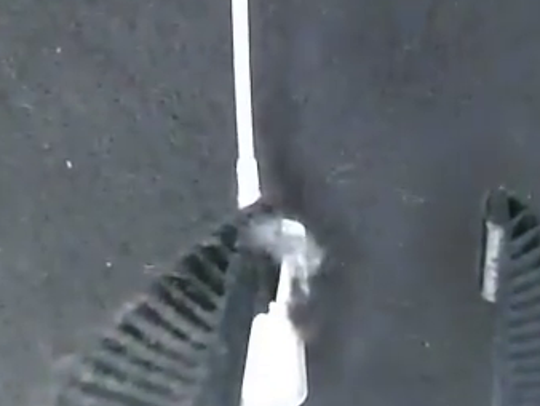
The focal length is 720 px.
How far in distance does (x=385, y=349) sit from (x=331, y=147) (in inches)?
2.07

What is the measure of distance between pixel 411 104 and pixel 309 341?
63 millimetres

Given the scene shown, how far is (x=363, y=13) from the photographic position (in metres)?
0.162

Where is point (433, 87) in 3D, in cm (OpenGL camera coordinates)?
(3.8, 2.7, -16.6)

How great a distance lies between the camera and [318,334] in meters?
0.181

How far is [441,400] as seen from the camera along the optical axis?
0.186 m

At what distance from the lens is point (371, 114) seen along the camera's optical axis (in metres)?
0.168

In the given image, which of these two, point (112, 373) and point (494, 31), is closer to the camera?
point (112, 373)

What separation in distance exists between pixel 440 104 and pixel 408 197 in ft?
0.078

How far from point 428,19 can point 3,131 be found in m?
0.100

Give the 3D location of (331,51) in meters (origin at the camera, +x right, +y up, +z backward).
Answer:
(0.014, 0.035, -0.164)

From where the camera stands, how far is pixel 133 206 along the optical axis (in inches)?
6.81

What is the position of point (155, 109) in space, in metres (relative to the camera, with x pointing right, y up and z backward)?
(-0.026, 0.021, -0.167)

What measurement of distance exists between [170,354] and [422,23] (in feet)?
0.327

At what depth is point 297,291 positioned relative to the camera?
179 mm

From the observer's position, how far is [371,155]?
170 millimetres

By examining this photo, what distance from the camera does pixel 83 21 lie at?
16.2 centimetres

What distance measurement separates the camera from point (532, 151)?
0.558 ft

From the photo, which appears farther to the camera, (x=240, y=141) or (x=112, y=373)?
(x=240, y=141)

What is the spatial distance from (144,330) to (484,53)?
105 millimetres
